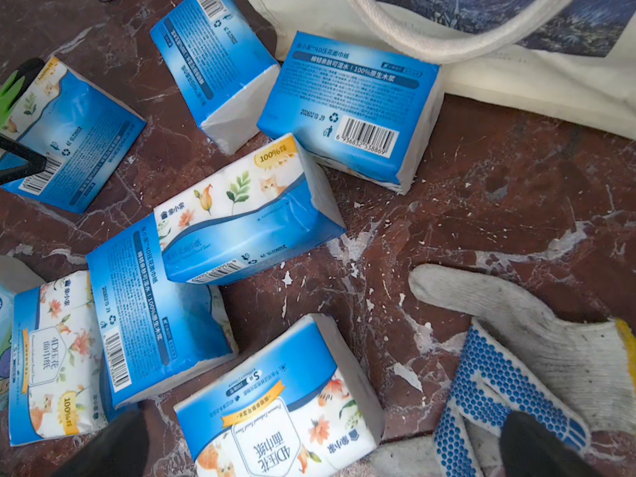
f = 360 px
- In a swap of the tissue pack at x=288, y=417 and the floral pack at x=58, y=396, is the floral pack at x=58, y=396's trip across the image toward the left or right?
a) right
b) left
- a
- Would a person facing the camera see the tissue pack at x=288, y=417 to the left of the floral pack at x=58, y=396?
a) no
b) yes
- b
